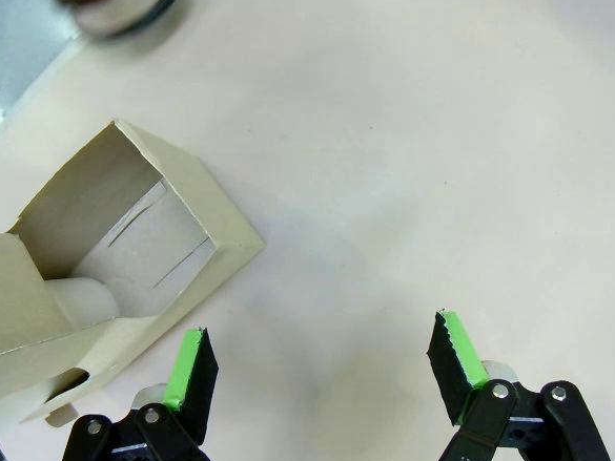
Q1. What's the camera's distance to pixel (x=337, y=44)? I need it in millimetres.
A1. 247 mm

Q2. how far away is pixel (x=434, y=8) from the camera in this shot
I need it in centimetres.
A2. 23.9 cm

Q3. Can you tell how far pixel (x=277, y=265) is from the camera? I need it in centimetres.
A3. 24.2 cm

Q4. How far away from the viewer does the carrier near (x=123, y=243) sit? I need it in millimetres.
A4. 256 mm

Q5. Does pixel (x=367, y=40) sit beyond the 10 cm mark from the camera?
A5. yes

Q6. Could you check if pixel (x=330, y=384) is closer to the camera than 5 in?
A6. no

